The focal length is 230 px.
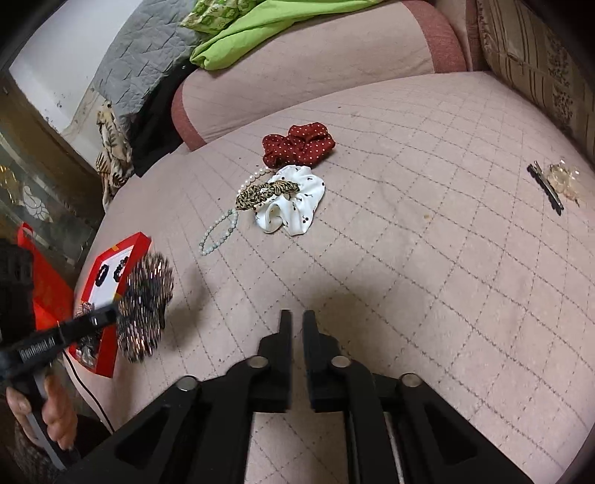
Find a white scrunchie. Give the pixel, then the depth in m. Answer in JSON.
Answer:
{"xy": [297, 205], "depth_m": 0.204}

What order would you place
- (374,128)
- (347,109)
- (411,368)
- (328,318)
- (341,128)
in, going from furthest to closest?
(347,109) → (341,128) → (374,128) → (328,318) → (411,368)

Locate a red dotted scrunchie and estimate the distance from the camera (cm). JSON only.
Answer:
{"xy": [297, 147], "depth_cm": 25.8}

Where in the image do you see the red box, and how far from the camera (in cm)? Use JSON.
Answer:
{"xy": [127, 243], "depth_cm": 37.9}

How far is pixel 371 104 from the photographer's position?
0.290 meters

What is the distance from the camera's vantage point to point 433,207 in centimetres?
16.8

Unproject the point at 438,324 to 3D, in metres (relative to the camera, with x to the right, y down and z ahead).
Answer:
(0.095, 0.044, 0.124)

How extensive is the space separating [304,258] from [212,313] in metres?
0.108

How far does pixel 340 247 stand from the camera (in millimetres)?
192

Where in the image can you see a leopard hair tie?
[266, 191]

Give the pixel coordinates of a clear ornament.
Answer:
[563,180]

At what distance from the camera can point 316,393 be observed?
0.218 feet

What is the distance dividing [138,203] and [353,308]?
649 millimetres

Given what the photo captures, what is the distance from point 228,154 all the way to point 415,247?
1.227ft

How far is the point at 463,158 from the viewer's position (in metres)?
0.173

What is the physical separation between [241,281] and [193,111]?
0.534m

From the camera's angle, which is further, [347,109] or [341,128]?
[347,109]

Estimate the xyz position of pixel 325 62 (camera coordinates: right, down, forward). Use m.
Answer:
(0.067, -0.409, 0.348)

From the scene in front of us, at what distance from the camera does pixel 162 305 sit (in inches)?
6.05

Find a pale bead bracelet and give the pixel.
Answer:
[218, 232]

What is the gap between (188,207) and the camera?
35.9 cm

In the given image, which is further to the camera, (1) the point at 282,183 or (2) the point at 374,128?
(2) the point at 374,128

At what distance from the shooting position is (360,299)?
0.530ft
